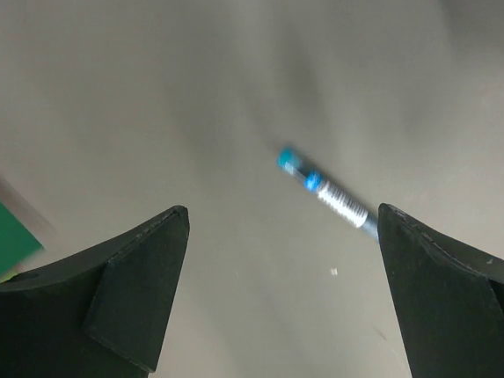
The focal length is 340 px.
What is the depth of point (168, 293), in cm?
12.3
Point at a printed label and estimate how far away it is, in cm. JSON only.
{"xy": [330, 193], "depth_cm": 19.6}
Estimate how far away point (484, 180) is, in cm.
17.7
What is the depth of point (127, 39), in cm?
18.6
